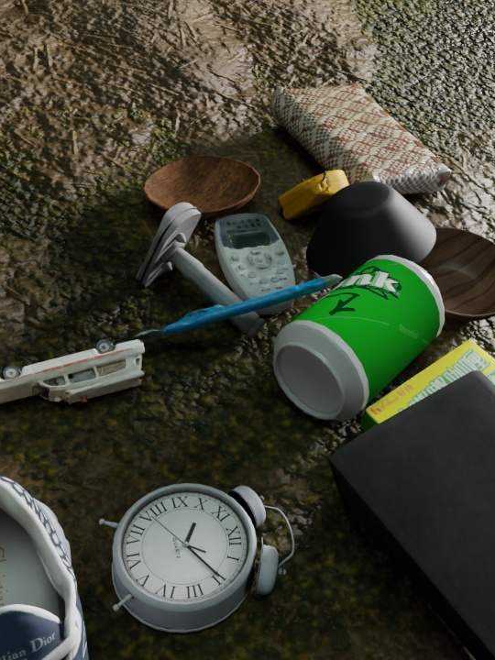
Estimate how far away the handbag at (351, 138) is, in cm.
90.2
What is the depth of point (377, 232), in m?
0.748
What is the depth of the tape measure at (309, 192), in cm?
81.6
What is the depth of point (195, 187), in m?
0.795
